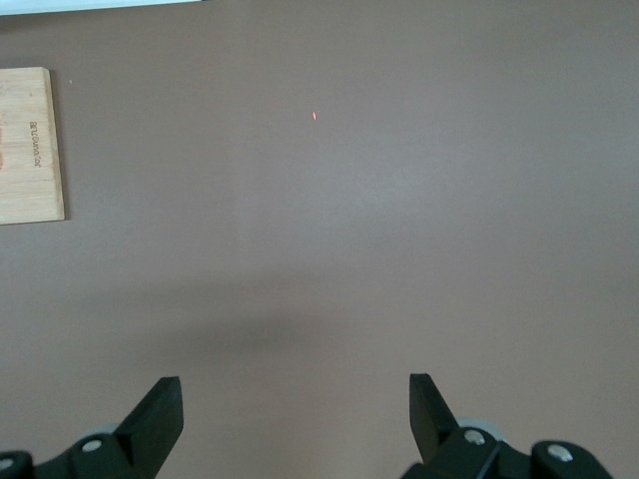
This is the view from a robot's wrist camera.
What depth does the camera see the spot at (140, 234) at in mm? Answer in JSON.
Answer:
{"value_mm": 625}
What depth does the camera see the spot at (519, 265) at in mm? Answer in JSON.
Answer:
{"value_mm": 627}
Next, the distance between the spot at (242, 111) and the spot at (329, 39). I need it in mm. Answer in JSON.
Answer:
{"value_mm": 181}
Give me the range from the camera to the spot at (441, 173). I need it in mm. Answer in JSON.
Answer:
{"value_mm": 621}
